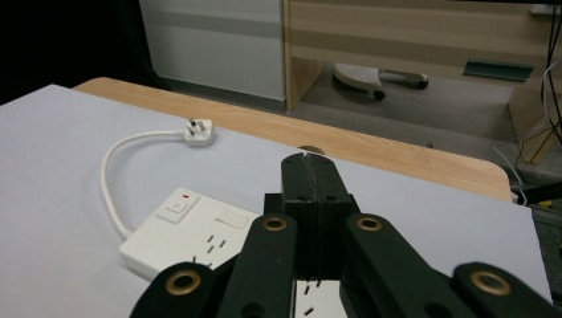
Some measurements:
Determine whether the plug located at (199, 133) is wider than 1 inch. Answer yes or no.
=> Yes
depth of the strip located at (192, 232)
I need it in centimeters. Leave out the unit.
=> 25.8
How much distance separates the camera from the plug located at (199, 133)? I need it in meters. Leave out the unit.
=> 0.389
